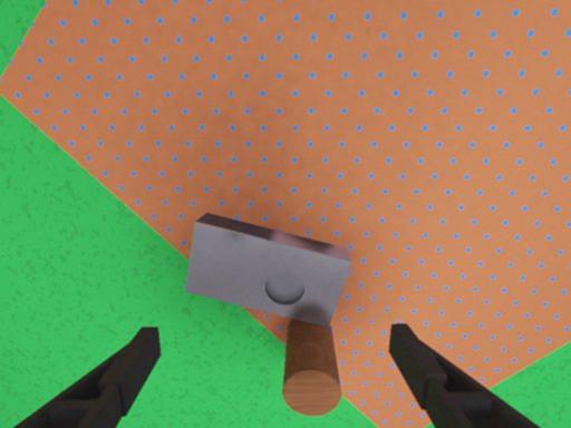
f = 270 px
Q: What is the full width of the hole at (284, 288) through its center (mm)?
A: 23
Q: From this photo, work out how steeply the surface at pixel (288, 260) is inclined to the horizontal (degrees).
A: 0
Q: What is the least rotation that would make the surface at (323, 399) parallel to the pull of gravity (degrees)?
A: 90
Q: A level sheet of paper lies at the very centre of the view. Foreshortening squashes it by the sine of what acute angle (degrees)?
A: 74
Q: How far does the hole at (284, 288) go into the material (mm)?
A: 4
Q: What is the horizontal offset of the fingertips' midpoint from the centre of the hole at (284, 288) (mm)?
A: 13
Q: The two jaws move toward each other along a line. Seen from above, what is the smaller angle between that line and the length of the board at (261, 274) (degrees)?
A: 13
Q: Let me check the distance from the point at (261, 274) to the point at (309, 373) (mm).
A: 56
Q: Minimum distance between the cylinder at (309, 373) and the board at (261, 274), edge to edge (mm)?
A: 4
